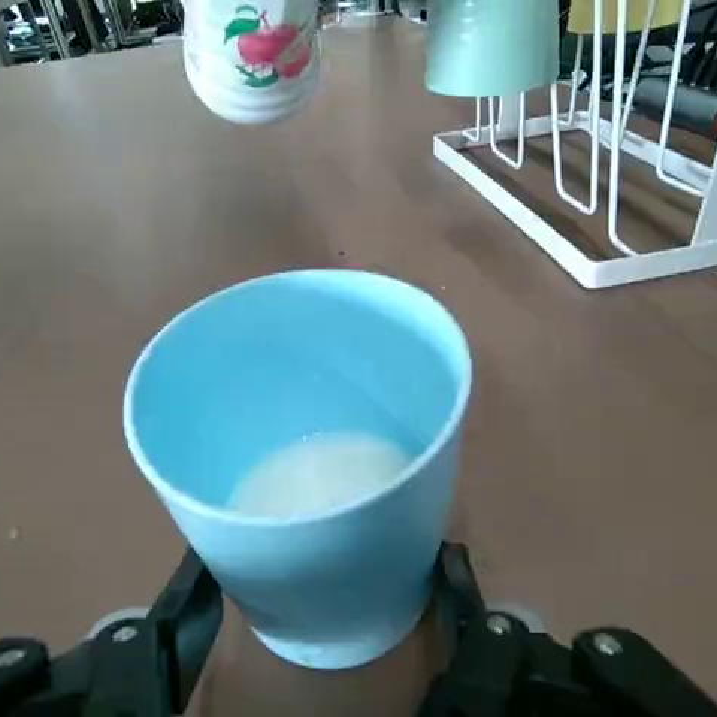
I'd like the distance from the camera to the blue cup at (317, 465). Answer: 16.0 centimeters
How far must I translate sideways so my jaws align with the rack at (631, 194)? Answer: right: 17.9 centimeters
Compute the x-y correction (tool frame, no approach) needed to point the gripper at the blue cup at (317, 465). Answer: left: 0.4 centimeters, up: 2.5 centimeters
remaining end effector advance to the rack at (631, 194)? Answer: 22.9 centimeters
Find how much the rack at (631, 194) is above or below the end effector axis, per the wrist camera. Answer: up: 13.5 centimeters
